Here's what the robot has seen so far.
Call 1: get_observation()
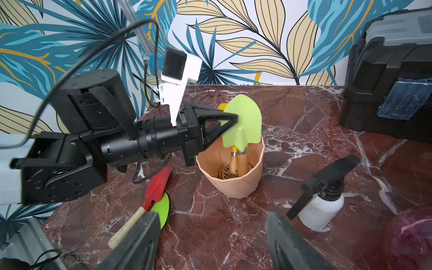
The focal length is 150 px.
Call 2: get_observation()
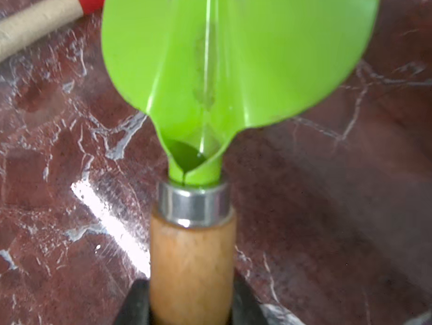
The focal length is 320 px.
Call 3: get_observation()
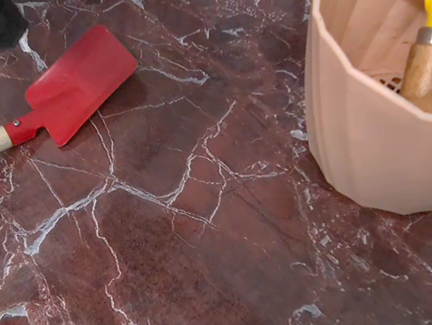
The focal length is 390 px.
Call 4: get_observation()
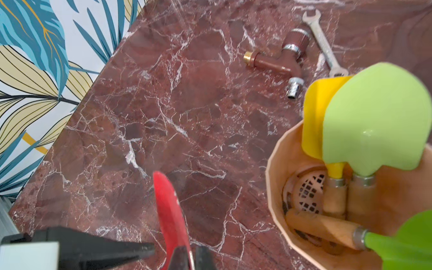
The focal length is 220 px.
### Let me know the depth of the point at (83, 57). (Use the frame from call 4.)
21.3 in

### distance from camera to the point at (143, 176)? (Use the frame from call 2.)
7.5 in

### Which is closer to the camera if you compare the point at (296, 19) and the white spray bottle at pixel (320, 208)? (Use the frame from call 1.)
the white spray bottle at pixel (320, 208)

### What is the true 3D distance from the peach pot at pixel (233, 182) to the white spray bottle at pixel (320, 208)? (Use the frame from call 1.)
5.1 in

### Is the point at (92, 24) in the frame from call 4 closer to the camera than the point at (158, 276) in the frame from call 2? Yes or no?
no

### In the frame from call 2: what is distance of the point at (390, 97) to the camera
7.2 in

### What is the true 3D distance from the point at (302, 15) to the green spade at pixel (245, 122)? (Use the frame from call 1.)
14.8 in

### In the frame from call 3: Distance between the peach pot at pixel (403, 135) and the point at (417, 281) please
4.7 in

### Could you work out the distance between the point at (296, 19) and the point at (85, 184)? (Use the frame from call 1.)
24.0 in

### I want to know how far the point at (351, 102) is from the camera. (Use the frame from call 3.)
7.1 in

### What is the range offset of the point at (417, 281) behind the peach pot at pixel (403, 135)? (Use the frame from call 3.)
3.1 in

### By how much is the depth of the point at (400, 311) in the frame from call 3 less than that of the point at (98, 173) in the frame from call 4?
6.9 in

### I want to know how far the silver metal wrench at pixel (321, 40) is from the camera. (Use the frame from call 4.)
15.5 in

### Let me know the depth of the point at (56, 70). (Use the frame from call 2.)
7.6 in

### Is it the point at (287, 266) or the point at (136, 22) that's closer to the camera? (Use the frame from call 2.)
the point at (136, 22)

